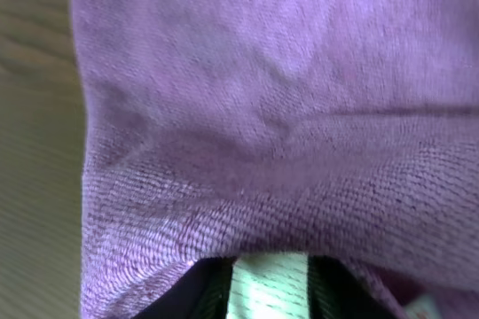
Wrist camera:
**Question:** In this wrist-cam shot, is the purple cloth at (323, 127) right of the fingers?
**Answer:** Yes.

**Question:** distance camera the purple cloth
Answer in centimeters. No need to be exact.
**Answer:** Roughly 13cm.

